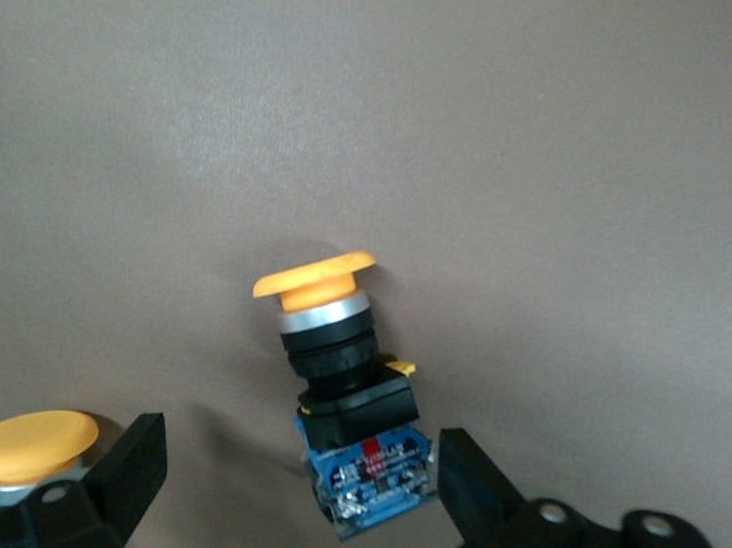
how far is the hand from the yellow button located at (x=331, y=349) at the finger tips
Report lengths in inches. approximately 1.6 inches
